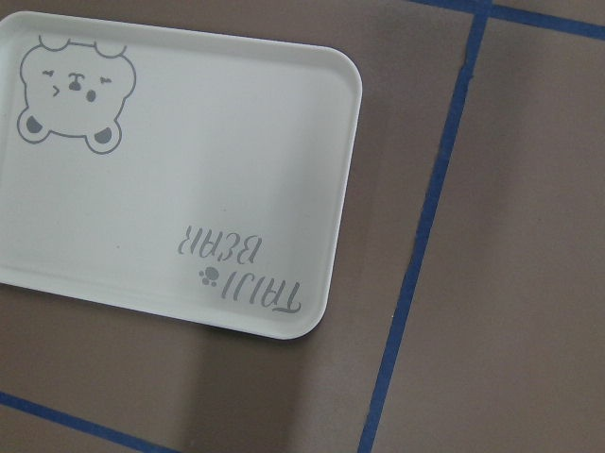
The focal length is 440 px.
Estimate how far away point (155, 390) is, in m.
0.353
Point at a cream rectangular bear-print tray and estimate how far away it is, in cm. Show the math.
Location: (175, 160)
Opposite edges: (149, 312), (184, 31)
Span in pixels = sqrt((184 - 149)^2 + (312 - 31)^2) = 283 px
Actual span: about 22.6 cm
Depth = focal length * actual span / span in pixels = 440 * 22.6 / 283 = 35.1 cm
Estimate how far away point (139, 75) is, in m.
0.355
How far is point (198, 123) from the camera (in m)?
0.350
